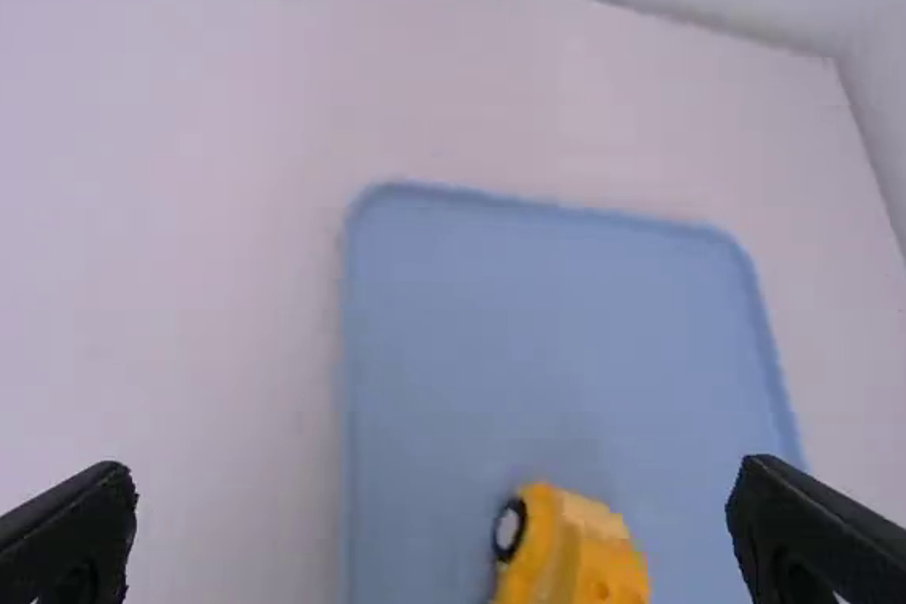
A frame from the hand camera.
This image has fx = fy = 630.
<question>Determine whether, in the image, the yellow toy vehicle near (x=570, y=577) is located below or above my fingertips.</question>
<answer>below</answer>
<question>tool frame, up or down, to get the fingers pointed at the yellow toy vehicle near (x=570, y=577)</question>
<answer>down</answer>
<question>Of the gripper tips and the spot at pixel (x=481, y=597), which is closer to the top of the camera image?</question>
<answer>the gripper tips</answer>
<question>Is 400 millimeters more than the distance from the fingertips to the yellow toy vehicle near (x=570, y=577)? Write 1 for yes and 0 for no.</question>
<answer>1</answer>
